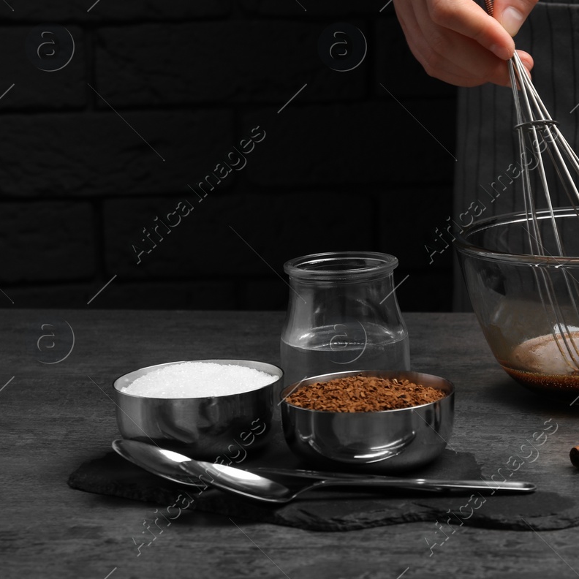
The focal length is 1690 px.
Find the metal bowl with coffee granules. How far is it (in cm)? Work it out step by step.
Position in the image: (369, 419)
Edges: (281, 421), (453, 417)
Size in the image = √((453 − 281)² + (421 − 417)²) = 172 px
True size ≈ 7.8 cm
Distance from the camera = focal length × true size ÷ size in the image = 1690 × 7.8 ÷ 172 = 76.6 cm
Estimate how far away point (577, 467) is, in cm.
78.3
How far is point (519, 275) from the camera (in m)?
0.848
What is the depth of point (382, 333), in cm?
84.9
